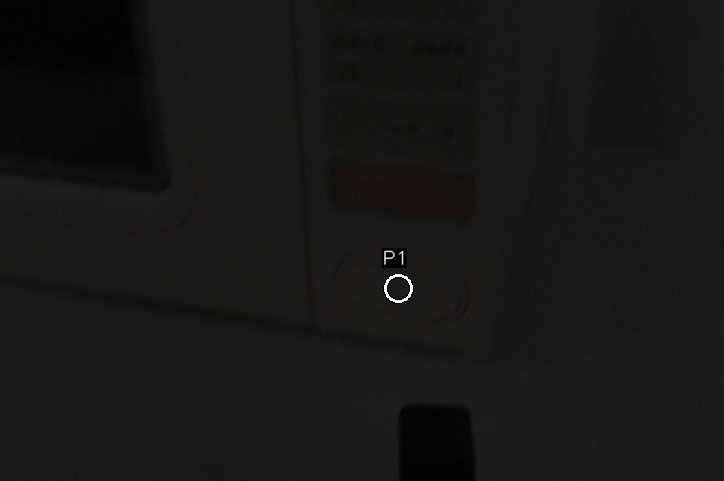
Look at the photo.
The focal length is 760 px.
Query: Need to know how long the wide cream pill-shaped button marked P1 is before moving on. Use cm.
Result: 5.7 centimeters
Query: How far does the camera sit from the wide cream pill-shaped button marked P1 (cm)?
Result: 31.5 centimeters
